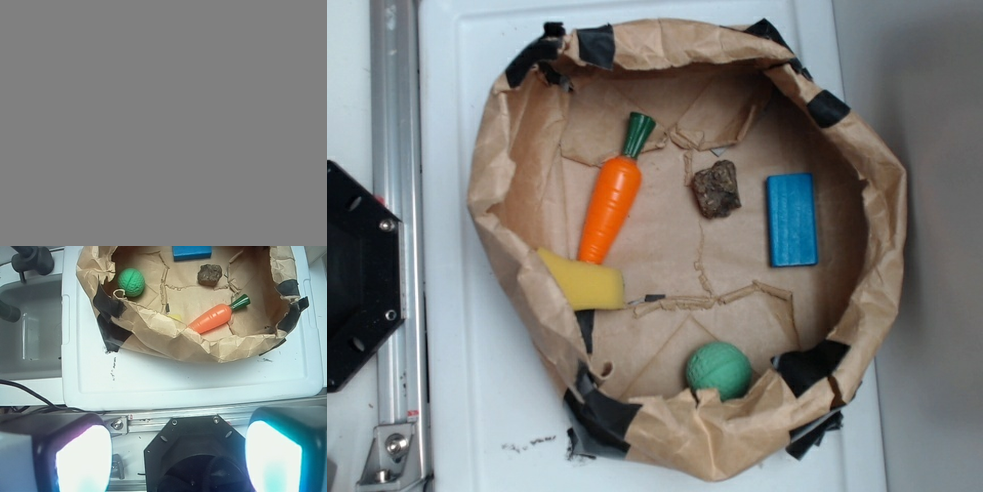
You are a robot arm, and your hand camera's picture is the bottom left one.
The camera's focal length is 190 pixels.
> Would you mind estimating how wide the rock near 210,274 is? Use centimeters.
Approx. 3.7 centimetres
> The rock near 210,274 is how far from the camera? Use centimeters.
Approx. 28.7 centimetres
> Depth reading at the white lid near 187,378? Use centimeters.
Approx. 29.6 centimetres
